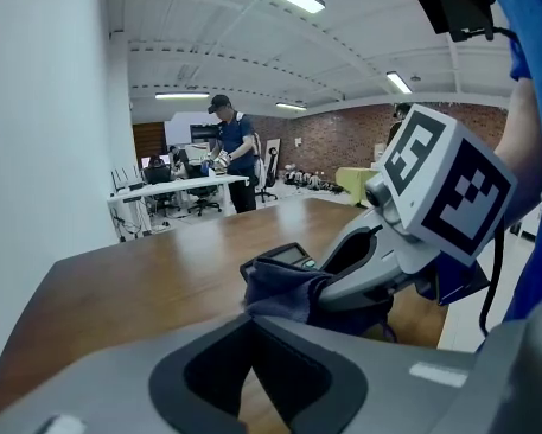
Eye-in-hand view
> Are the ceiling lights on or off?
Switched on
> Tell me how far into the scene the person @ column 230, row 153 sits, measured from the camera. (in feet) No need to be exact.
6 feet.
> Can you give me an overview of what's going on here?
This is a wide-angle view of a bright workspace with a brown table in the foreground, where a gripper with black and white square markers is working. Further back, a person in a cap stands at a white desk, with office chairs and a brick wall behind.
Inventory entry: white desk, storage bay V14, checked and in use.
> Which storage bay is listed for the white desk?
The white desk is listed under storage bay V14.
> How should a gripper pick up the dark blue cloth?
Pinch a fold of it gently and lift slowly so that it doesn't drag other things along the table.
